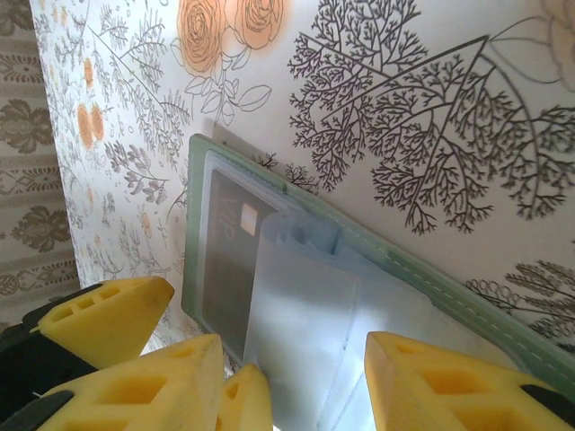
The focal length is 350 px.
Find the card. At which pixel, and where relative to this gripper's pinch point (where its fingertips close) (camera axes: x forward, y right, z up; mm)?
[225, 260], offset (68, -31, 15)

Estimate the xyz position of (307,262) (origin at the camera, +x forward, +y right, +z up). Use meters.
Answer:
(0.106, 0.005, -0.014)

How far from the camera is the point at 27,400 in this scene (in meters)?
0.15

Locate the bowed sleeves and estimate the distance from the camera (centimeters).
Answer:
(305, 333), 11.3 centimeters

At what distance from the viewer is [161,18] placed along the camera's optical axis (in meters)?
0.17

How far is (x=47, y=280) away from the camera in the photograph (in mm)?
513

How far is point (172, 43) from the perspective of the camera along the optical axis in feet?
0.56

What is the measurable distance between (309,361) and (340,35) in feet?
0.33

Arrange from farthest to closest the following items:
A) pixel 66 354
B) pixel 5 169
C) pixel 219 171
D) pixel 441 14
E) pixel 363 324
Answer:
1. pixel 5 169
2. pixel 66 354
3. pixel 219 171
4. pixel 363 324
5. pixel 441 14

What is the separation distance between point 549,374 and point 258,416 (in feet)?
0.28

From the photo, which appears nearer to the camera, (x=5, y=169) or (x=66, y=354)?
(x=66, y=354)

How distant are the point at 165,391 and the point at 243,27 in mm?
122

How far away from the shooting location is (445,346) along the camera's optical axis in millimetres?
87

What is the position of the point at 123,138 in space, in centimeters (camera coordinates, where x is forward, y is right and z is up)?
(24.5, -11.7, 5.4)

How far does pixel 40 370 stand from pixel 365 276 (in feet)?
0.55

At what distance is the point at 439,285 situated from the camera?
8.8 centimetres

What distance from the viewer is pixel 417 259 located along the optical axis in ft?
0.31

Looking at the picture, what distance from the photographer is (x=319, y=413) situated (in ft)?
0.39

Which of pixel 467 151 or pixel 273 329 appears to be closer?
pixel 467 151
